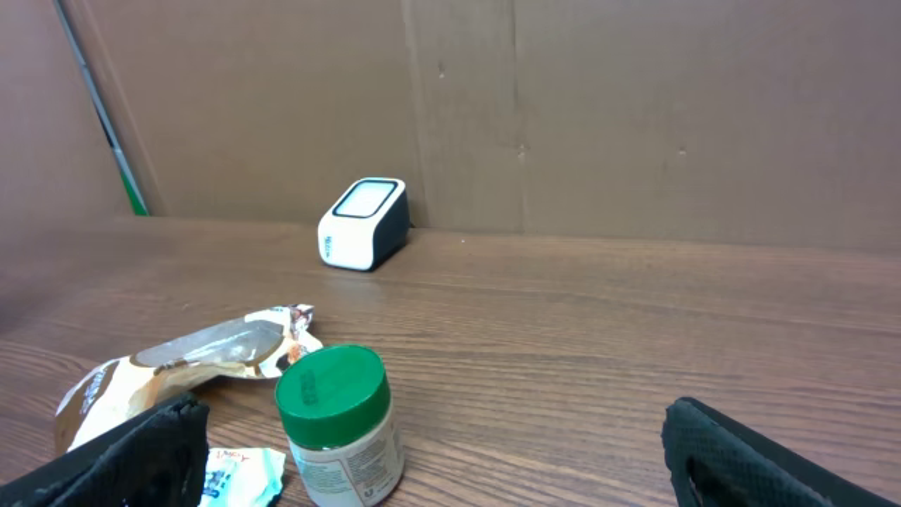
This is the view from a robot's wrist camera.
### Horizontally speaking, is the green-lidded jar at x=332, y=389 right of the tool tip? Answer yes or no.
no

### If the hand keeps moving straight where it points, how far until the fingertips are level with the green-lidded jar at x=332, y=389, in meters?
0.136m

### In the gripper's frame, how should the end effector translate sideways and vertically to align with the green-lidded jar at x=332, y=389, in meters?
left by 0.067m, down by 0.113m

